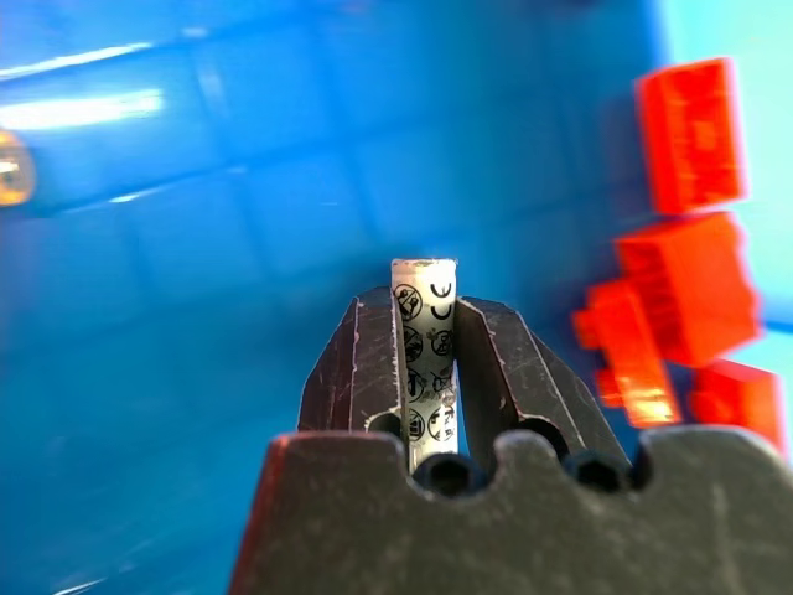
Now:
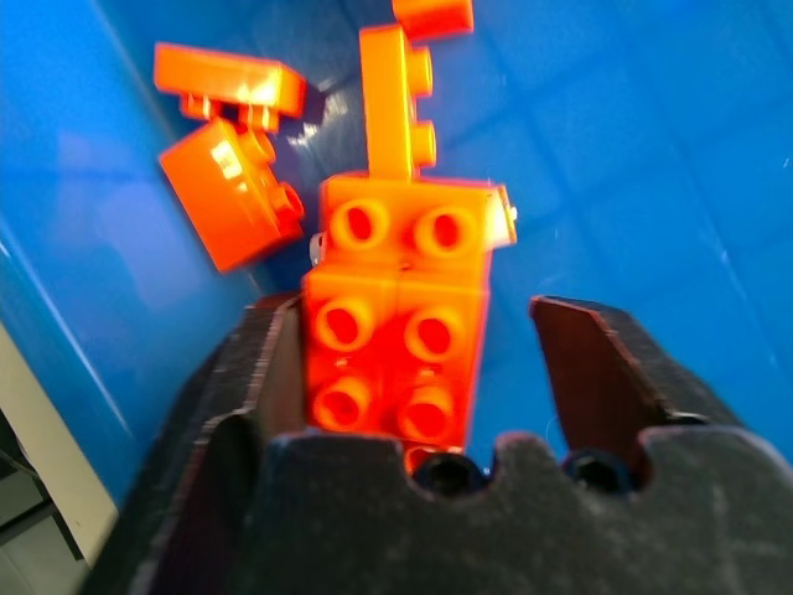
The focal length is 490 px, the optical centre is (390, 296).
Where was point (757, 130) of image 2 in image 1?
[293, 168]
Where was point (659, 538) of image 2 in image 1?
on the gripper
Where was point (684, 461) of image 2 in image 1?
on the gripper
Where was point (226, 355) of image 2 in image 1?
on the gripper
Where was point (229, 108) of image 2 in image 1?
out of view
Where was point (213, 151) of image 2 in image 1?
out of view
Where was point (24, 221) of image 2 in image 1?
out of view
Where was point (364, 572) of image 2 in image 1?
on the gripper
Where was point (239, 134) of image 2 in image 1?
out of view
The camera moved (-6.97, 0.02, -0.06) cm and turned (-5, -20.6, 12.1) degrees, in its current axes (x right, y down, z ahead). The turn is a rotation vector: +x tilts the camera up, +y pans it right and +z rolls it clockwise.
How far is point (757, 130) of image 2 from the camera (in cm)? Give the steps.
Same point in image 1: (293, 168)
Lens distortion: small
With the camera's turn undone = (293, 168) rotated by (5, 20.6, -12.1) degrees = (440, 128)
Parallax in x = 440 − 757 = -317 px
Pixels from centre = 440 − 390 = 50 px
Depth = (focal length × move right − pixels from centre × move ahead) / parallax = (490 × (-6.97) − 50 × (-0.06)) / (-317) = (-3415.3 − (-3)) / (-317) = -3412.3 / (-317) = 10.8 cm
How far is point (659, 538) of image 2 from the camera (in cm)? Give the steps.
Same point in image 1: it moves with the camera, so can't triangulate
Depth ≈ 4.8 cm
